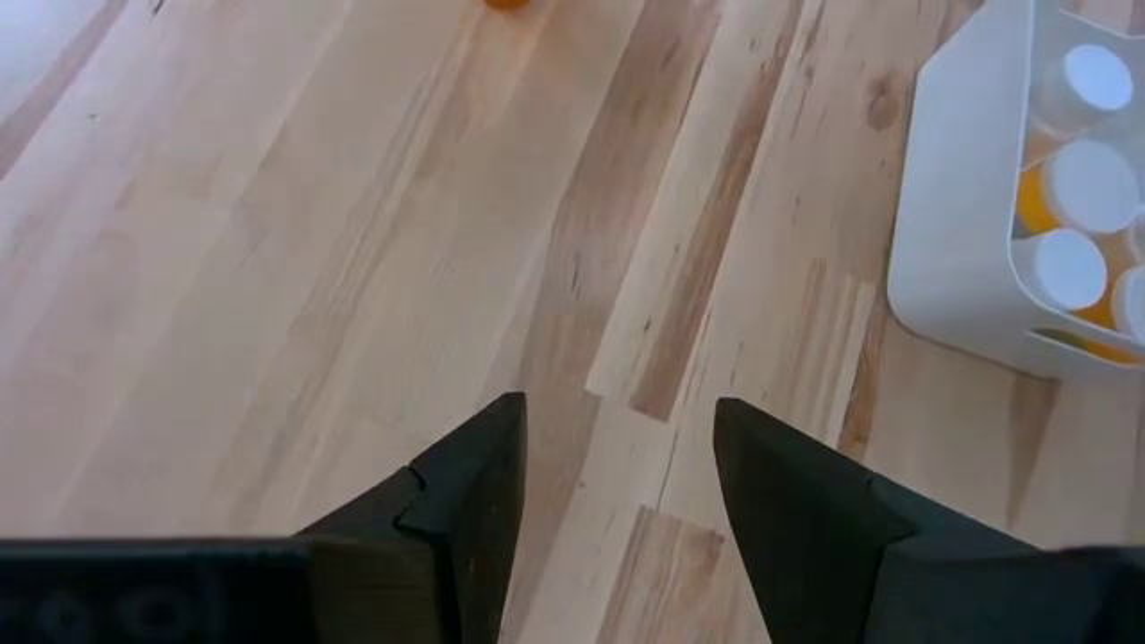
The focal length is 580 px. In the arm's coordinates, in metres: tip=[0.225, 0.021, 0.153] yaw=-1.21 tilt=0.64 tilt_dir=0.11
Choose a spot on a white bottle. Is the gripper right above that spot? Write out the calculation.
White bottle: pixel (1083, 90)
Going straight down, the gripper lands at: (536, 461)
Error right in the picture ≈ 0.246 m
Error up in the picture ≈ 0.167 m
Picture right, in the arm's axes = (cos(yaw), sin(yaw)) = (cos(-1.21), sin(-1.21)) = (0.353, -0.936)
Picture up, in the arm's axes = (-sin(yaw), cos(yaw)) = (0.936, 0.353)
Move = error right × picture right + error up × picture up = 0.246 × (0.353, -0.936) + 0.167 × (0.936, 0.353) = (0.243, -0.171) m
Goal = tip + move = (0.225, 0.021) + (0.243, -0.171) = (0.468, -0.150) m
Length of the move = √(0.243² + (-0.171)²) = 0.297 m
Lined up (within 0.02 m)? 0.297 ≥ 0.02, so no
